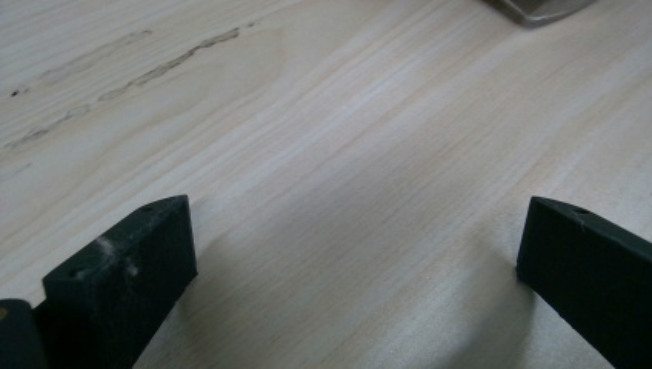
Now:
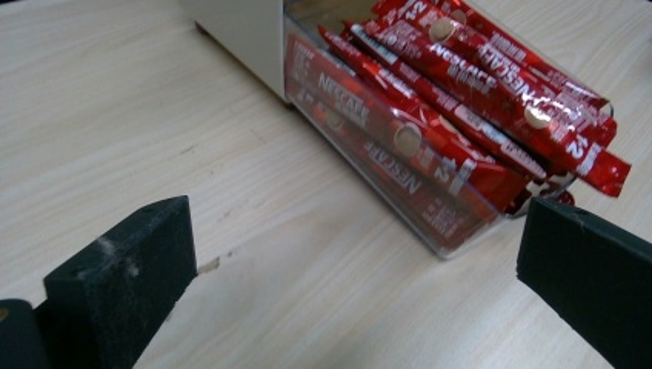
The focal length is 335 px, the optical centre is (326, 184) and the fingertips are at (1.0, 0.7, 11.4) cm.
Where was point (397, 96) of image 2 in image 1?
out of view
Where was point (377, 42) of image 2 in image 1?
out of view
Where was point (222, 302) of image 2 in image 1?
[244, 69]
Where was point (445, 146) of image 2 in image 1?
out of view
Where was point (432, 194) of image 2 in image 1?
out of view
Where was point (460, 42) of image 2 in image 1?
out of view
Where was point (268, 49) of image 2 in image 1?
out of view
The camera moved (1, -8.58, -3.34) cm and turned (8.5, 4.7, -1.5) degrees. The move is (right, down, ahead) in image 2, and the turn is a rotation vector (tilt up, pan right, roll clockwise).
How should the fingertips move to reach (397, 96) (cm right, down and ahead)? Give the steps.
Same point in image 1: out of view, so can't triangulate
Depth: about 18.0 cm
Right of the camera = (x - centre x) * depth / focal length = (397 - 326) * 18.0 / 335 = 3.8 cm
Down from the camera = (y - centre y) * depth / focal length = (96 - 184) * 18.0 / 335 = -4.7 cm
From the fingertips = (right, down, depth) - fingertips = (3.8, -4.7, 18.0) - (1.0, 0.7, 11.4) = (2.8, -5.4, 6.6) cm
If I closed now, would that point be between the fingertips? no
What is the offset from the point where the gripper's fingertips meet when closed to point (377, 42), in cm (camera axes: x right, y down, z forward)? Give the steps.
Same point in image 1: out of view, so can't triangulate
Depth: about 19.2 cm
Right of the camera = (x - centre x) * depth / focal length = (377 - 326) * 19.2 / 335 = 2.9 cm
Down from the camera = (y - centre y) * depth / focal length = (42 - 184) * 19.2 / 335 = -8.1 cm
From the fingertips = (right, down, depth) - fingertips = (2.9, -8.1, 19.2) - (1.0, 0.7, 11.4) = (1.9, -8.8, 7.8) cm
If I closed now, would that point be between the fingertips? no
